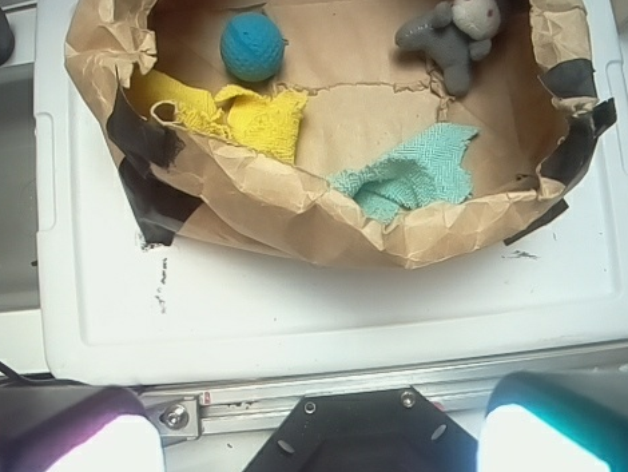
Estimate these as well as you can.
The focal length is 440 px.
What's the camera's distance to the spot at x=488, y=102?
~302 millimeters
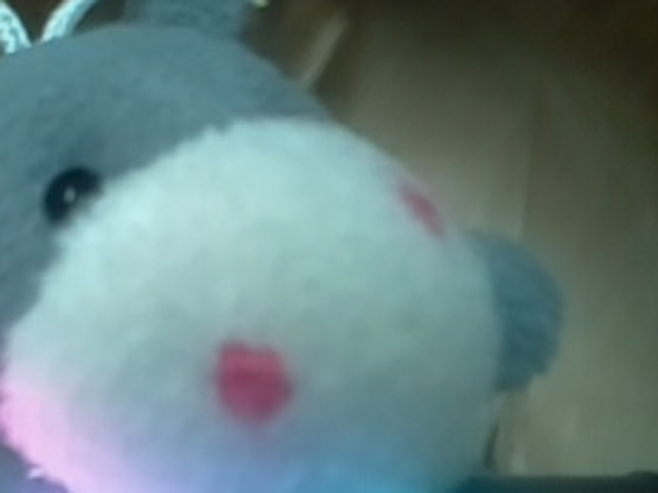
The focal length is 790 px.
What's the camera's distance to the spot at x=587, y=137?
~136 millimeters
